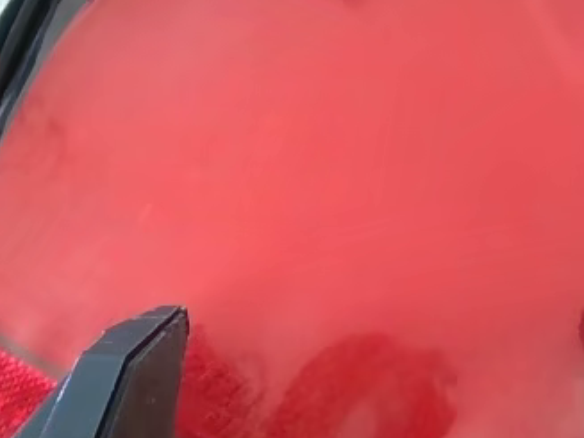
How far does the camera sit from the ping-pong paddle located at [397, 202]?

14 centimetres

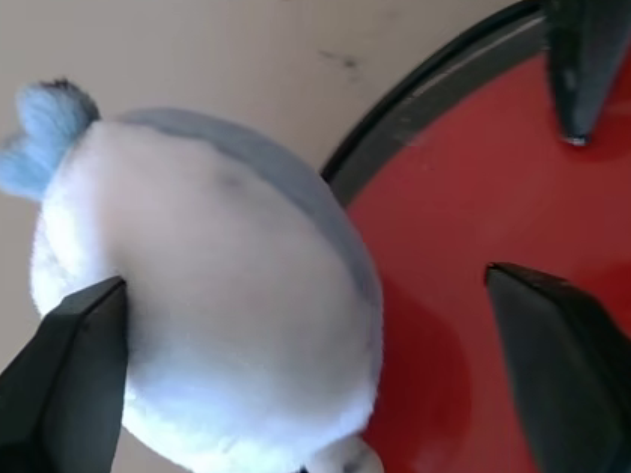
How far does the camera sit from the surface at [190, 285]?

12 centimetres

